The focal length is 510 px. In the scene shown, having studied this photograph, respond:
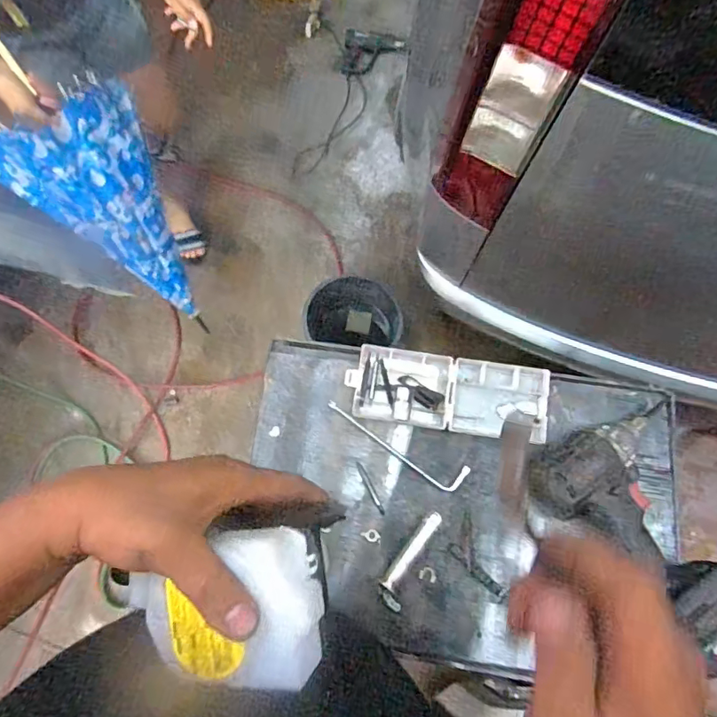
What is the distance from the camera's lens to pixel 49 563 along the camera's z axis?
0.278 meters

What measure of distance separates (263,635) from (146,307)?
4.952 feet

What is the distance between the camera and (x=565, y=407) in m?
0.607

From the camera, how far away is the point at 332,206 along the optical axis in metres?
1.704

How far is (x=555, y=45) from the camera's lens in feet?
1.960

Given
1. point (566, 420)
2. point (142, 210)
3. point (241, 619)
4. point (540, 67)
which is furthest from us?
point (142, 210)

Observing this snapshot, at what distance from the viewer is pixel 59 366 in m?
1.463

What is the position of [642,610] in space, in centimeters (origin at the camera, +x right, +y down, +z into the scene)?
(11.6, 10.4, 21.4)

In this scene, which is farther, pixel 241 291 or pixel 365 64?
pixel 365 64

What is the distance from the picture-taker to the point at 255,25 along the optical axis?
6.340ft

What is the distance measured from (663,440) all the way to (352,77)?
173.7cm

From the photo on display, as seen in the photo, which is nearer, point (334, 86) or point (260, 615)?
point (260, 615)

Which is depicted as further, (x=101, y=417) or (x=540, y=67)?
(x=101, y=417)

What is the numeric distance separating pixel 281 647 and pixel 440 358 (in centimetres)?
39.4

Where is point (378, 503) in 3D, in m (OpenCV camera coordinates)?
(0.022, 0.162, 0.572)

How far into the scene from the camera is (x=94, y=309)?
5.199 ft

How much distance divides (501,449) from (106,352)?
132.5 centimetres

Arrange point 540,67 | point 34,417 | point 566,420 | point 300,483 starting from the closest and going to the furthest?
point 300,483
point 566,420
point 540,67
point 34,417

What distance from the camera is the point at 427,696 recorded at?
0.508 metres

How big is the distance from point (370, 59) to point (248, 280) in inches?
38.79

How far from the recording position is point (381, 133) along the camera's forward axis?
1774mm

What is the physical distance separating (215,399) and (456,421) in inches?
40.54

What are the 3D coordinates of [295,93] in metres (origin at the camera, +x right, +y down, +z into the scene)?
(-0.232, -0.962, 1.851)
